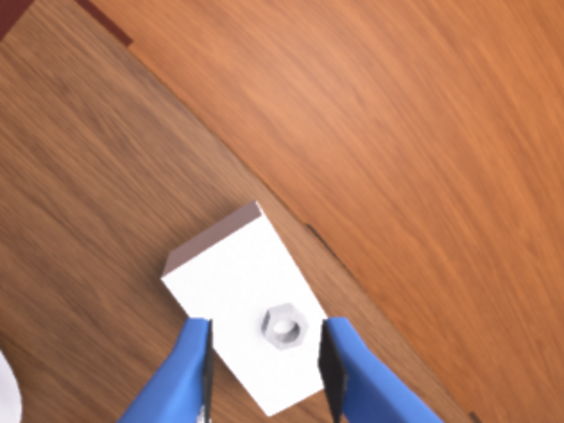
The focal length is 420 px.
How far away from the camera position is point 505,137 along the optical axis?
1304 millimetres

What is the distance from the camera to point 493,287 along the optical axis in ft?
4.697

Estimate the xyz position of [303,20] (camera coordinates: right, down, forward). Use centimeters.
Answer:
(7.0, -55.6, 113.1)

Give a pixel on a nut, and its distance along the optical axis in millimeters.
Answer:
[290, 336], 254 millimeters

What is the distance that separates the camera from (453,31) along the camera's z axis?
119.9 cm

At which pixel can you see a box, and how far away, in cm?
(242, 302), 25.1 cm

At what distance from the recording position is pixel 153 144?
0.894ft

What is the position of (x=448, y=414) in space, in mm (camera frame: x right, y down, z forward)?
(177, 201, 370)

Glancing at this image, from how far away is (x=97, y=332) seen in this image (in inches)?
11.60

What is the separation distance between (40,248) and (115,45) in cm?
15.7

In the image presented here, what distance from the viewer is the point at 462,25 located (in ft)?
3.933

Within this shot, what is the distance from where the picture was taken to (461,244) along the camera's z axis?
136.6 centimetres

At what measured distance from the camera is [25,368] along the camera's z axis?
11.46 inches
